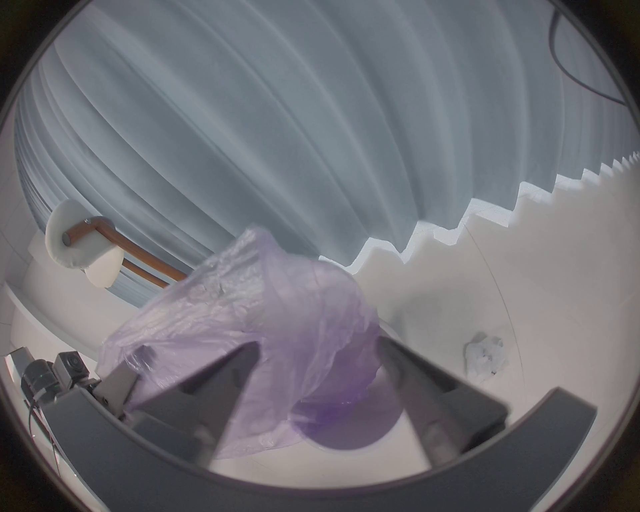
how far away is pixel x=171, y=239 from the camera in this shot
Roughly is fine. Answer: 55 cm, roughly.
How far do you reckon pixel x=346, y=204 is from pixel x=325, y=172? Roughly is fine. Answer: I get 11 cm.
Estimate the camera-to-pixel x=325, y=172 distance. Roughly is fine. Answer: Somewhere near 41 cm.
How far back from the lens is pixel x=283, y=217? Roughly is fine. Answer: 53 cm from the camera.
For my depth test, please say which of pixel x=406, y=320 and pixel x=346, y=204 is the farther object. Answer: Probably pixel x=346, y=204.
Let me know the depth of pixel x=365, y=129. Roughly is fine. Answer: Estimated at 26 cm.
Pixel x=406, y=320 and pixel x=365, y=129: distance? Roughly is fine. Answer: Straight line: 45 cm.
